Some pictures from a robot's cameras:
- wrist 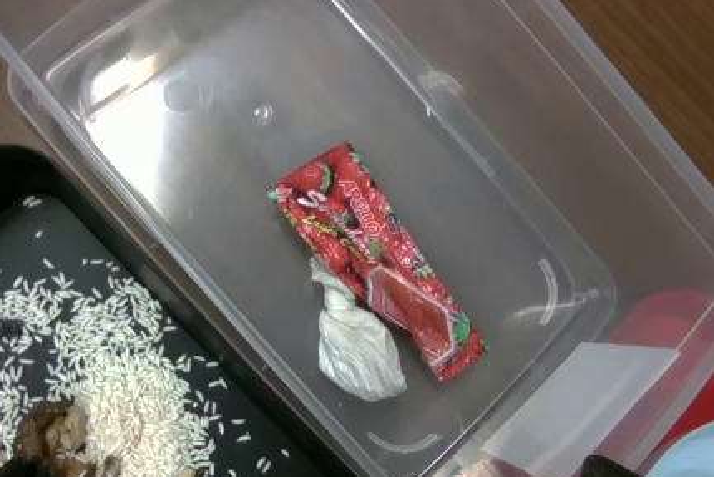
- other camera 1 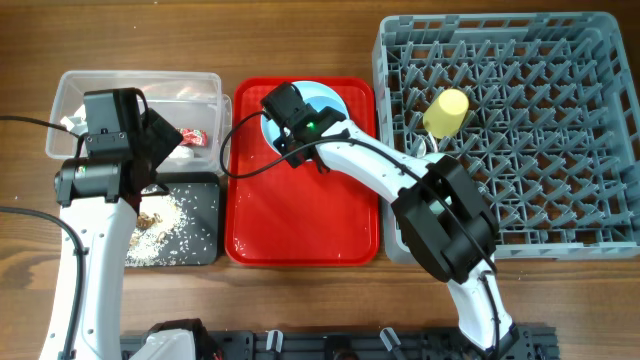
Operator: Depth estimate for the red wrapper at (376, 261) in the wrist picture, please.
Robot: 27.7 centimeters
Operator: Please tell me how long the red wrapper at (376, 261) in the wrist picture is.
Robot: 13.6 centimeters
